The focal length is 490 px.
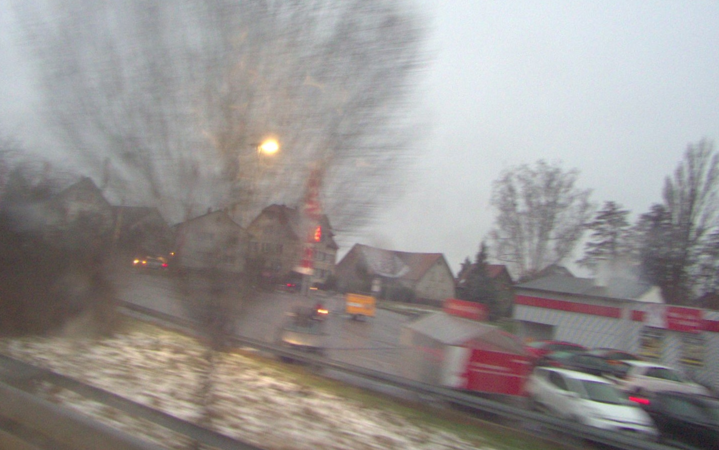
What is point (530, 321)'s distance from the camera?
129 ft

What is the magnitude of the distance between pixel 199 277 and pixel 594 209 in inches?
2775

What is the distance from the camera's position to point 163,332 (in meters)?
19.6

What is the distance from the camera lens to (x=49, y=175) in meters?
21.6

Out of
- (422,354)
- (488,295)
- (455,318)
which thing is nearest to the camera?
(455,318)

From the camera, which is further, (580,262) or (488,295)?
(580,262)

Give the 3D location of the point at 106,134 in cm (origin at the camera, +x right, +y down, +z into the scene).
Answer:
(-302, -104, 572)

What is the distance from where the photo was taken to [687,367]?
109 feet

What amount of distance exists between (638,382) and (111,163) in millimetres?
22079

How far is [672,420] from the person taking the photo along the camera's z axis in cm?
1292

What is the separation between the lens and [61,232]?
61.9 ft

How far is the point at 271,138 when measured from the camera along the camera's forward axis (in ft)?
19.3

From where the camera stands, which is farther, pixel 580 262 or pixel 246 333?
pixel 580 262

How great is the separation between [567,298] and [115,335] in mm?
32051

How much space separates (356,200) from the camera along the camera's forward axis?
19.8 ft

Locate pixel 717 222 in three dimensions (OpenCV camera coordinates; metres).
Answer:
(53.03, -0.10, 78.99)

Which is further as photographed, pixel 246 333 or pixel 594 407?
pixel 594 407

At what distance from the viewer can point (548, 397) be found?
14.8 m

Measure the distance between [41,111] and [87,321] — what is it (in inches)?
575

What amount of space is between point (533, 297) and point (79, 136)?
126 feet

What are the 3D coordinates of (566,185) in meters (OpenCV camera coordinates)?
(28.89, -5.19, 72.86)

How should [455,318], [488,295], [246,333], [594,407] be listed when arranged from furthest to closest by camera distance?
[488,295], [455,318], [594,407], [246,333]

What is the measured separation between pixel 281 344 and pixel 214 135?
13.7 m
